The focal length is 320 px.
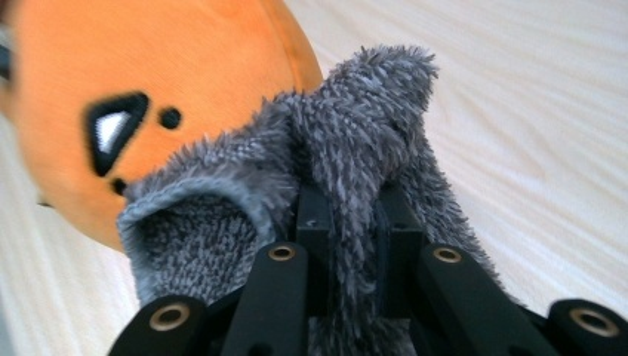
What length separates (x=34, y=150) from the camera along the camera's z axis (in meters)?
0.11

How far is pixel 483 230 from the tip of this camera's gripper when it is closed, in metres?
0.08

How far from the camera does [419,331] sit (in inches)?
2.69

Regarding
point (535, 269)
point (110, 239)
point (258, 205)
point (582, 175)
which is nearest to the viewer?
point (258, 205)

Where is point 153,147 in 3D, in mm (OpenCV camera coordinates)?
(-48, -9, 96)

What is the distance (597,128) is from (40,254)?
300mm

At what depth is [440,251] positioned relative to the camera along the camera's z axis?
7.0 cm

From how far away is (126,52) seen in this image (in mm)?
102

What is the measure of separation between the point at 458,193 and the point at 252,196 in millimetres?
117

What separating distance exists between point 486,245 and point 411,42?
14.7 cm

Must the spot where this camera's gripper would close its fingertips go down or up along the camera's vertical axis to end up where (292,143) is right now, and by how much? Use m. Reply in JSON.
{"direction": "up", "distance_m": 0.018}

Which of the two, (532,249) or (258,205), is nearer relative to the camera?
(258,205)

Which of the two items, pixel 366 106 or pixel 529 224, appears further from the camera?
pixel 529 224

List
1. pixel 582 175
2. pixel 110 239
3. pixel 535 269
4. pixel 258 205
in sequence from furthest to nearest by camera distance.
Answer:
pixel 582 175, pixel 535 269, pixel 110 239, pixel 258 205

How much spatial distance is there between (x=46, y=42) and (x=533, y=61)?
0.824ft

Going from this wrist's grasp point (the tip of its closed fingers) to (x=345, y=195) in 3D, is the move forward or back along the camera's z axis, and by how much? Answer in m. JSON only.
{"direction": "back", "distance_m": 0.030}

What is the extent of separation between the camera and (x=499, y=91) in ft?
0.63

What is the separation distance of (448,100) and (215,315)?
179 millimetres

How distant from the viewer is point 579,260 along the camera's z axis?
5.46 inches

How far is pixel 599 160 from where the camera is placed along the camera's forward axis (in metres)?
0.16

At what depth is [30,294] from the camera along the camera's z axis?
0.15 metres

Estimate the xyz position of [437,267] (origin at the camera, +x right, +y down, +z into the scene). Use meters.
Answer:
(0.025, 0.018, 0.064)

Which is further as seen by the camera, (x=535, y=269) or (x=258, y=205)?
(x=535, y=269)

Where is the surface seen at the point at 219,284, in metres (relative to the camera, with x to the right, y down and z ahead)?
(-0.025, 0.029, 0.087)

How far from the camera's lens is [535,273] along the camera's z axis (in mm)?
137

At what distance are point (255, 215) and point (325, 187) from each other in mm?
20

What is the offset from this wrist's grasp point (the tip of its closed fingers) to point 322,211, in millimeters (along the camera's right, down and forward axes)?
(-7, 0, -34)
